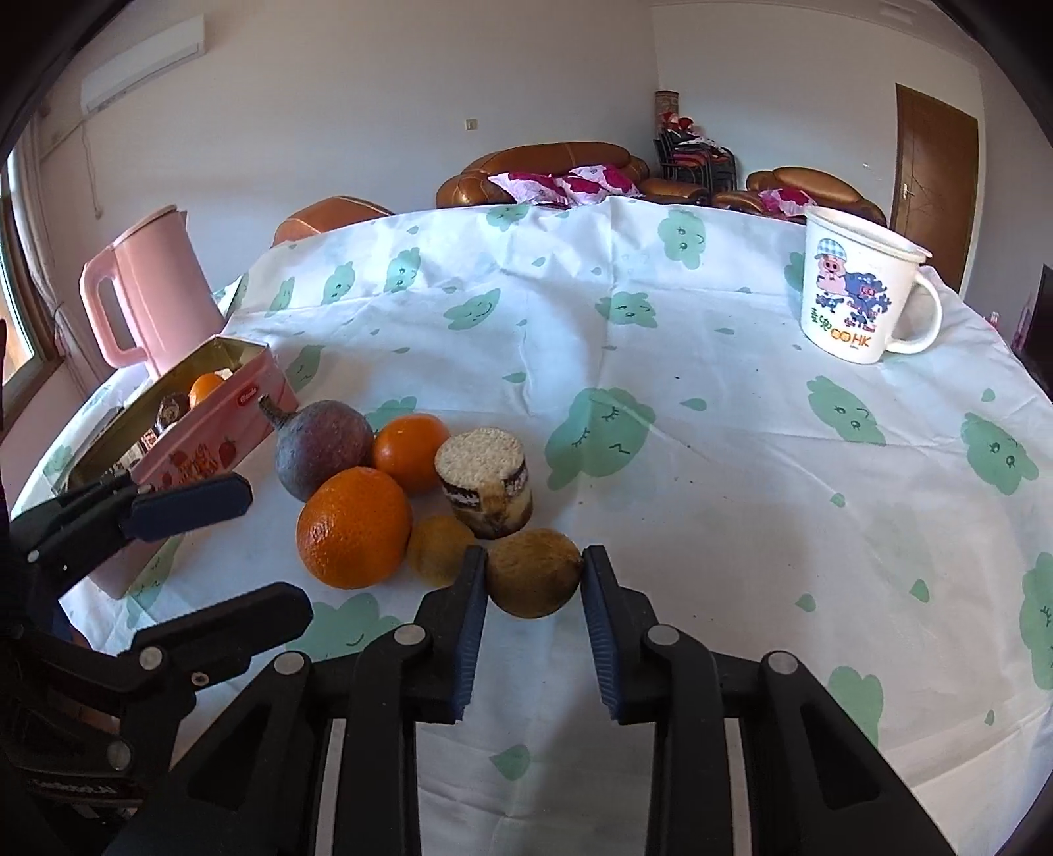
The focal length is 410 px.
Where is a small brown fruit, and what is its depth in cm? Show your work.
Pixel: (535, 565)
Endpoints: (534, 529), (534, 617)
Apparent span = 617 − 529 = 88 px
Physical span ≈ 2.5 cm
Depth = focal length × physical span ÷ apparent span = 410 × 2.5 ÷ 88 = 11.6 cm
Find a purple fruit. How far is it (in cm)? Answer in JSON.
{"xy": [323, 438], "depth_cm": 15.0}
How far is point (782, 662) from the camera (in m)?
0.063
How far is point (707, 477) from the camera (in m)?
0.159
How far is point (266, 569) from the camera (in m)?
0.148
